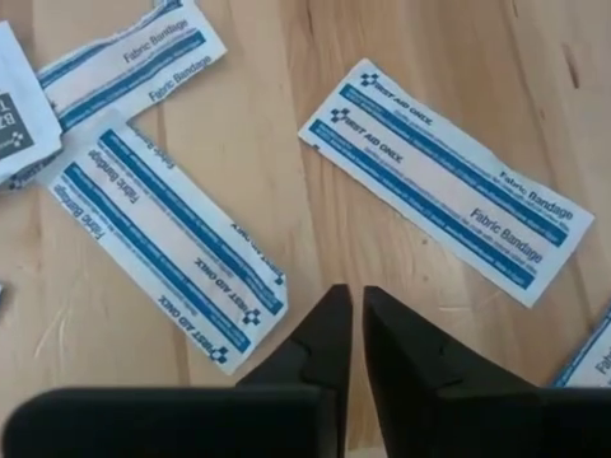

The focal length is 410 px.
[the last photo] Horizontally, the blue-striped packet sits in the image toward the right.
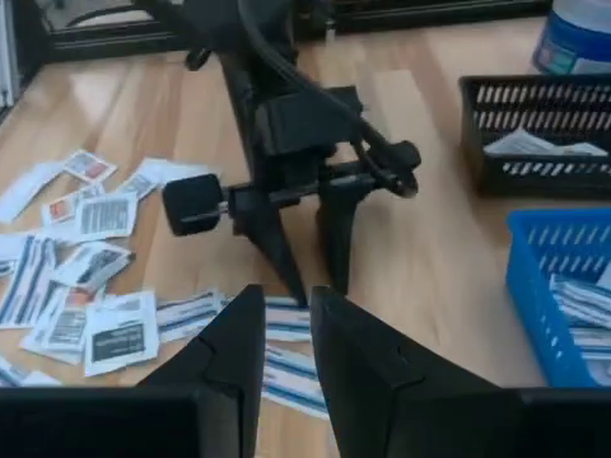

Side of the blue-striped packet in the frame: left.
